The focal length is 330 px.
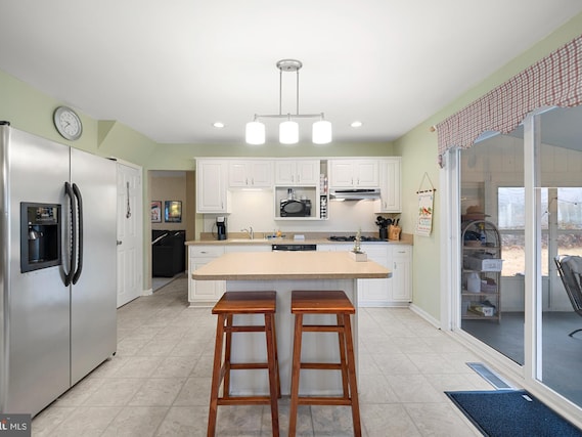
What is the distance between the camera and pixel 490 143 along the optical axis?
303 centimetres

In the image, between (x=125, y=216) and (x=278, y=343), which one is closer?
(x=278, y=343)

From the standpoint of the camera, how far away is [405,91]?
310 cm

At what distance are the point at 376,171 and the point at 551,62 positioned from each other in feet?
9.36

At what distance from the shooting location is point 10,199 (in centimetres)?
179

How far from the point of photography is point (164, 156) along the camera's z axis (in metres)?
5.17

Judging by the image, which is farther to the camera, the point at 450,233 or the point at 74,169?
the point at 450,233

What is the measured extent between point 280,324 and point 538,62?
244cm

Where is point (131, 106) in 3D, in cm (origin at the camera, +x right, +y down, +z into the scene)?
(-173, -121, 351)

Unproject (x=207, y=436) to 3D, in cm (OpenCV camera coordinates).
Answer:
(-48, 124, 185)

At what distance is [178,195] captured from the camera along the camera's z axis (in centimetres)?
823

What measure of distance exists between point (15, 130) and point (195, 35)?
1.21 metres

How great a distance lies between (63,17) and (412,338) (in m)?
3.88

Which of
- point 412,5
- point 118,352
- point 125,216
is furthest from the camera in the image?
point 125,216

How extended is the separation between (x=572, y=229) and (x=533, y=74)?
1.07 m

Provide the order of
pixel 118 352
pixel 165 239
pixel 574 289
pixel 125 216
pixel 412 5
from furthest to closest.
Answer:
pixel 165 239, pixel 125 216, pixel 118 352, pixel 574 289, pixel 412 5

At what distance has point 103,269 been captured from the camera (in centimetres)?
266

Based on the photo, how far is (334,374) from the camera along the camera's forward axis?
7.37ft

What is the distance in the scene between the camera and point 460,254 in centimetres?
344

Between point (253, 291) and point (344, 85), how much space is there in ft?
6.50

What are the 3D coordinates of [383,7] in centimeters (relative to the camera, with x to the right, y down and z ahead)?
(53, -121, 187)

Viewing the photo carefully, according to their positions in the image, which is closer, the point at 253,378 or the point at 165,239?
the point at 253,378

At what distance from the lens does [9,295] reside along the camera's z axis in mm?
1782
